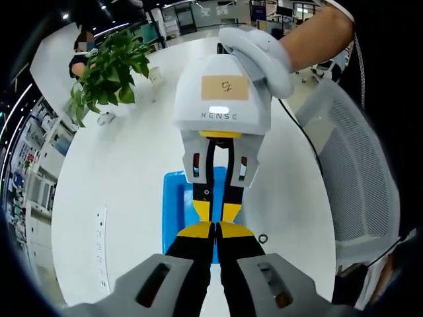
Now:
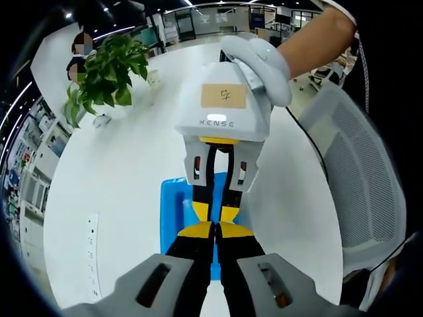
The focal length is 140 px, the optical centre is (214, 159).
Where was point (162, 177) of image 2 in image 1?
[164, 171]
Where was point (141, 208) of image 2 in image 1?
[146, 201]
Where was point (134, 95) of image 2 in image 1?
[137, 93]
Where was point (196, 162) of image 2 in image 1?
[195, 159]
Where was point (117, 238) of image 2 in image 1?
[124, 229]
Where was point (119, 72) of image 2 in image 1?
[121, 71]
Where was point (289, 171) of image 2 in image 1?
[284, 166]
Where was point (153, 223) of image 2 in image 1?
[156, 214]
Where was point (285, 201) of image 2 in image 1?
[279, 195]
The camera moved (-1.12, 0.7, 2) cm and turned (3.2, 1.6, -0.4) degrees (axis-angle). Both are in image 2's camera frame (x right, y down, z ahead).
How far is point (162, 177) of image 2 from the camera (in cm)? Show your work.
Same point in image 1: (164, 171)
Lens distortion: small
Corrected for the turn = (164, 171) rotated by (-3.2, -1.6, 0.4) degrees = (159, 179)
Disparity in x = 159 - 162 = -3 px, too small to triangulate
Estimated depth ~ 29.8 cm
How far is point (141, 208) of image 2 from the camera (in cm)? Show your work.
Same point in image 1: (146, 201)
Lens distortion: too large to triangulate
Estimated depth ~ 26.0 cm
